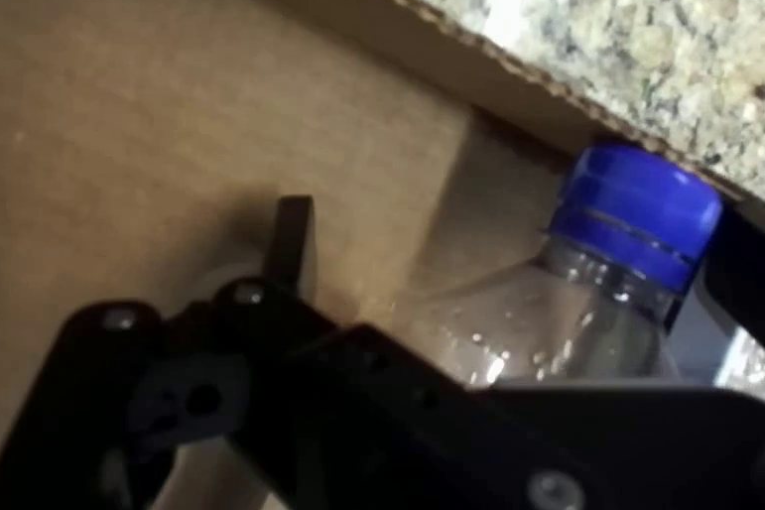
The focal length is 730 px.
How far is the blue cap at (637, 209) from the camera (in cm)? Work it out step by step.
Actual span ≈ 2.9 cm
Edge pixels: (568, 178), (707, 242)
Span in pixels = √((707 - 568)² + (242 - 178)²) = 153 px
Distance from the camera = focal length × actual span / span in pixels = 730 × 2.9 / 153 = 13.8 cm
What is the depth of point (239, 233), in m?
0.16
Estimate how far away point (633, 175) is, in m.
0.14
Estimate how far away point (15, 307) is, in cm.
15.3
